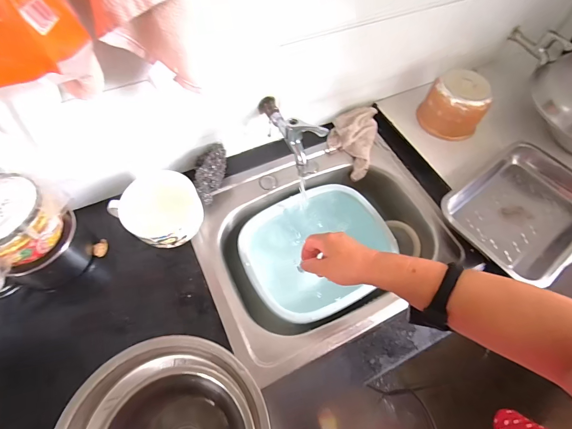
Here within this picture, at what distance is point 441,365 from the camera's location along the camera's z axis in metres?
1.32

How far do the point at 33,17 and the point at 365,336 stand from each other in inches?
22.22

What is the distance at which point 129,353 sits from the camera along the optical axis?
34.4 cm

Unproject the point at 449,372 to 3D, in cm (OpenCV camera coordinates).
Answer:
(67.3, 64.7, 130.3)

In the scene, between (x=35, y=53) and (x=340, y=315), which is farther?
(x=340, y=315)

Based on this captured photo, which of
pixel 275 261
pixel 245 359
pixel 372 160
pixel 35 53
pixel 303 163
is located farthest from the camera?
pixel 372 160

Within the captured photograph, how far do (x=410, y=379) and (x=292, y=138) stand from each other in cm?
127.0

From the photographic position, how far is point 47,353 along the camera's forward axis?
616 millimetres

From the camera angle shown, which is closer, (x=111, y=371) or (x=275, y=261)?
(x=111, y=371)

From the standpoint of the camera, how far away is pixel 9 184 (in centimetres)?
44.5

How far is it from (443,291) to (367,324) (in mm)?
200

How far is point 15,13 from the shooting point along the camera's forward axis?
0.817ft

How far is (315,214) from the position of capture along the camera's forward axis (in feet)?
2.20

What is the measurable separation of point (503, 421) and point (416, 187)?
1.582 ft

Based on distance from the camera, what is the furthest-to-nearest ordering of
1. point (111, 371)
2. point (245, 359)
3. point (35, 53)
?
point (245, 359) → point (111, 371) → point (35, 53)

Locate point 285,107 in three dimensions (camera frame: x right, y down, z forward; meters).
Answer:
(0.000, -0.219, 0.648)

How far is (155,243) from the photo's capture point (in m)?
0.53

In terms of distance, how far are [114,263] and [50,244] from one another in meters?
0.17

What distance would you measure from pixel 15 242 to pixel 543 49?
1.15 m

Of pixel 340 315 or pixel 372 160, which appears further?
pixel 372 160

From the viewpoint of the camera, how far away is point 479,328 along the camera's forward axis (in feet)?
1.15

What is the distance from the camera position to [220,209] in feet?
2.20

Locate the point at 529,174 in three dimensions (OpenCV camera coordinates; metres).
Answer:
(0.536, -0.088, 0.699)
